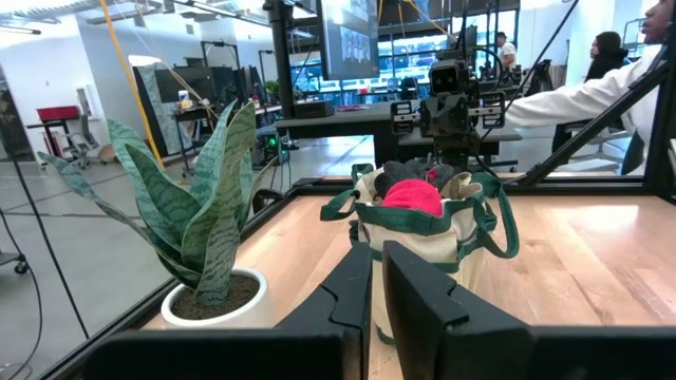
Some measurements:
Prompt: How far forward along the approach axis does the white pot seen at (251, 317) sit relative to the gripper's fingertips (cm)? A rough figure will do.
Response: About 14cm.

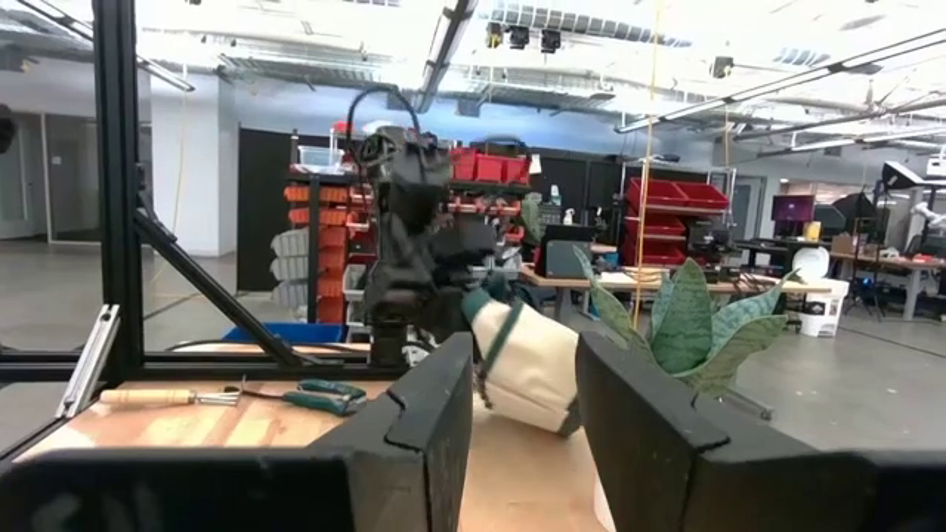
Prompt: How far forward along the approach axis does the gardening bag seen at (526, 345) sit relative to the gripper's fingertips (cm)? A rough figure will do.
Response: About 31cm.

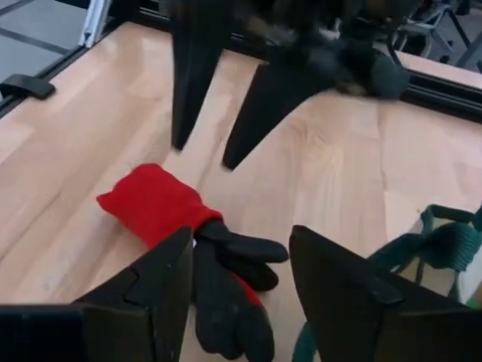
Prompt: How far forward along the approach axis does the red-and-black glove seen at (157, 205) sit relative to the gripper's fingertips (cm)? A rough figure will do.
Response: About 12cm.

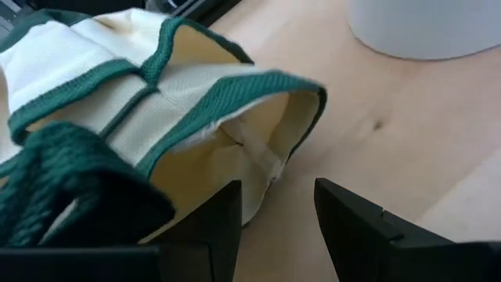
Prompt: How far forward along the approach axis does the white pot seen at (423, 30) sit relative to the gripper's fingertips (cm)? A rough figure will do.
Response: About 3cm.

